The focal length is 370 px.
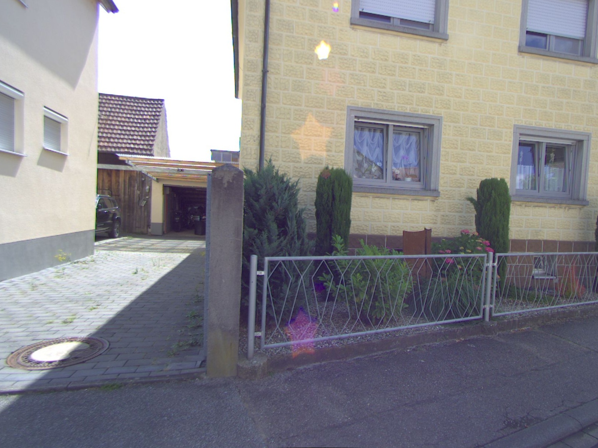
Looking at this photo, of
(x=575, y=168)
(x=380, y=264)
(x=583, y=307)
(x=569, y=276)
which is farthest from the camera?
(x=575, y=168)

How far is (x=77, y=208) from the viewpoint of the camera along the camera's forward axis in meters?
9.70

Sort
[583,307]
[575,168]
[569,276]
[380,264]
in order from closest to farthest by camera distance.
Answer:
[380,264] → [583,307] → [569,276] → [575,168]

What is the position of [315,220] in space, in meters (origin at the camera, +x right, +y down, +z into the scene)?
(0.27, -0.05, 5.71)

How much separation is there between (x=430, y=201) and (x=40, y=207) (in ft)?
25.8

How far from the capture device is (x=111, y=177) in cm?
1941

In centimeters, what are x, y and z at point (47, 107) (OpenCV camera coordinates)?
(-522, -234, 802)

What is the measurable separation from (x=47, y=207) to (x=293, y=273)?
6.65 m

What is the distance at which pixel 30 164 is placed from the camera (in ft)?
24.4

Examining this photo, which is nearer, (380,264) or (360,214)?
(380,264)

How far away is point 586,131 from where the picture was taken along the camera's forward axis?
24.7 ft

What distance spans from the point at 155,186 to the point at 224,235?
59.7 ft

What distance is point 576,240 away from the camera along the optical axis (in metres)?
7.53

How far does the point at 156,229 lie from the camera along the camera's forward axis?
19.9m

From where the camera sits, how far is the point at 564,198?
24.4 ft

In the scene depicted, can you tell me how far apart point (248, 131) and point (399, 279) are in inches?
142

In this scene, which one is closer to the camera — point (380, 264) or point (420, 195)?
point (380, 264)

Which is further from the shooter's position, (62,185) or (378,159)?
(62,185)

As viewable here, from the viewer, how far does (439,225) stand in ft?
23.1

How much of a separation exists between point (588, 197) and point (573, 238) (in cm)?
93

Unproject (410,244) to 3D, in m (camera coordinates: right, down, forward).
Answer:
(1.65, 0.29, 5.32)

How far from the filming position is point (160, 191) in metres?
19.8

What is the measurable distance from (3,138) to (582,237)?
11.6 meters
